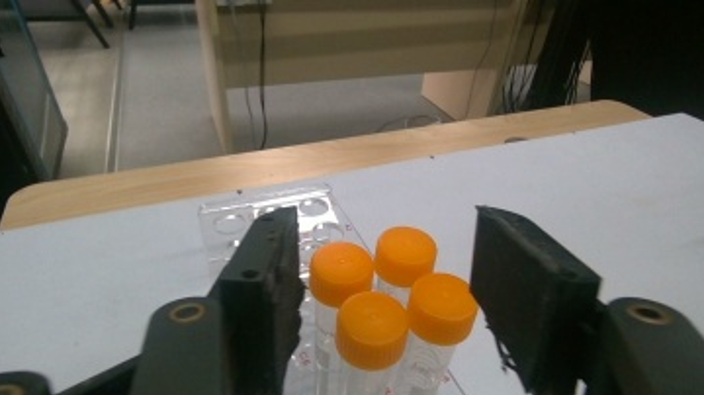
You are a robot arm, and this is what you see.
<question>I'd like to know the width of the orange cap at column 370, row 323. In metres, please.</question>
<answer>My estimate is 0.020 metres.</answer>
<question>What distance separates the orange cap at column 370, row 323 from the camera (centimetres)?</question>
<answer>Depth: 11.9 centimetres.</answer>
